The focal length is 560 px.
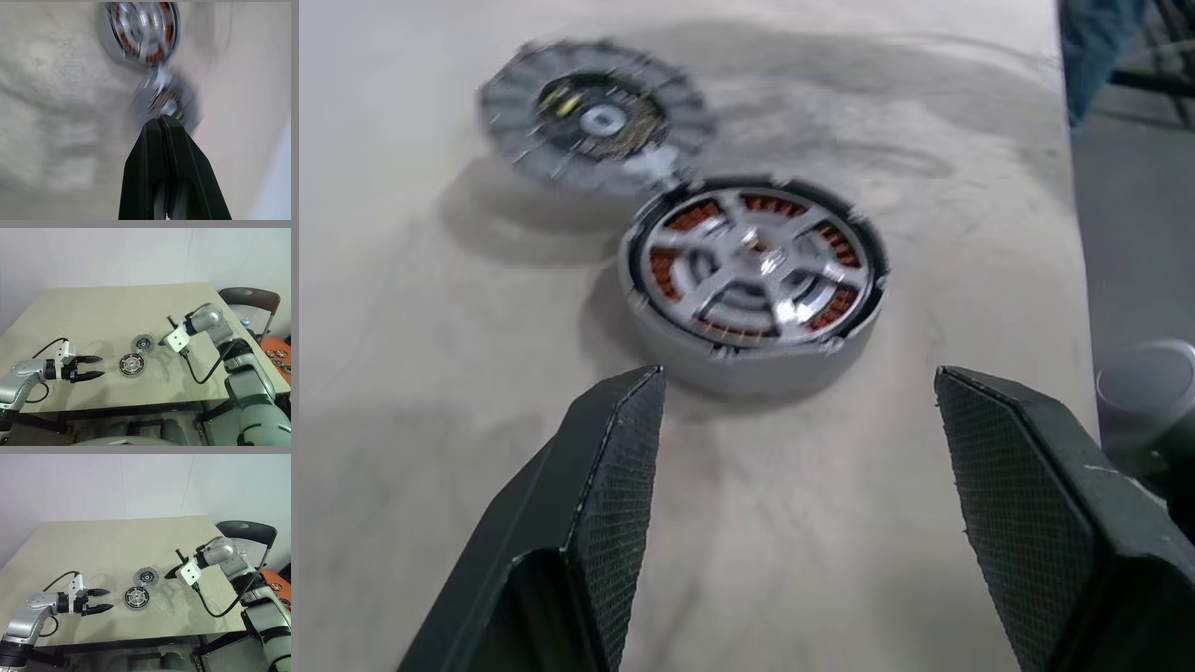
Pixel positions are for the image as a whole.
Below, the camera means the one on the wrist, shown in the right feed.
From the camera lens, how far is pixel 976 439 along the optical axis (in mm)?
88

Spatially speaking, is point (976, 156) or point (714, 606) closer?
point (714, 606)

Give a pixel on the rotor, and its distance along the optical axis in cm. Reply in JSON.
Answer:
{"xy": [755, 273], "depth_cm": 18.4}

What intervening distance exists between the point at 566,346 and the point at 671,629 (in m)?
0.10

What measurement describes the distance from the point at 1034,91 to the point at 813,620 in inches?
13.07

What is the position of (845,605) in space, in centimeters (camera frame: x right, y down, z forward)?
(2.6, 7.1, 14.6)

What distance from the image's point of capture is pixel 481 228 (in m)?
0.22

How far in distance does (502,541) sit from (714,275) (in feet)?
0.42

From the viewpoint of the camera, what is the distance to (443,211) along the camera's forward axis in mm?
226

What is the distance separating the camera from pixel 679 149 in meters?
0.21

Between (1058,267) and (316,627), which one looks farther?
(1058,267)

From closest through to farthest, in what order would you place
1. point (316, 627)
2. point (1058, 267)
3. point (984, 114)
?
1. point (316, 627)
2. point (1058, 267)
3. point (984, 114)

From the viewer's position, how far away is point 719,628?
0.14 meters

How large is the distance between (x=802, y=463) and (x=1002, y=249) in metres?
0.14

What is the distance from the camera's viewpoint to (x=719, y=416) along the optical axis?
18.0 cm

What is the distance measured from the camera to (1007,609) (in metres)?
0.08

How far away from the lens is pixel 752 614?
0.14 meters

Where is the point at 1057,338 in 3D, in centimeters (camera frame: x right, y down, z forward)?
(12.0, 0.0, 21.2)
